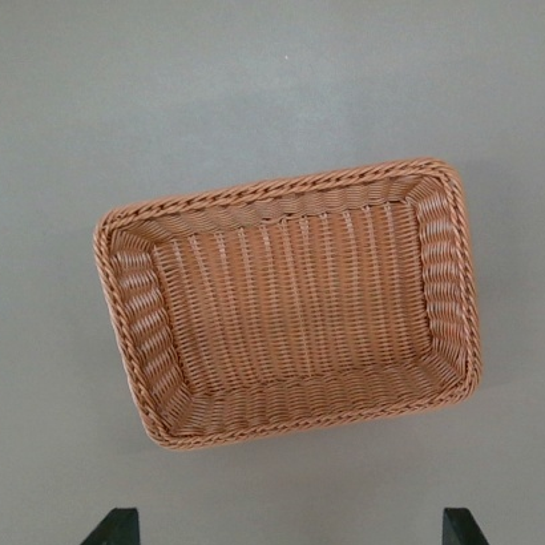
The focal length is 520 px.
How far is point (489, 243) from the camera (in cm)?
54.9
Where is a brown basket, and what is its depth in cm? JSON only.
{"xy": [281, 306], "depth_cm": 54.5}
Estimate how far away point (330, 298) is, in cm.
54.6
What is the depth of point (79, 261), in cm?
53.0
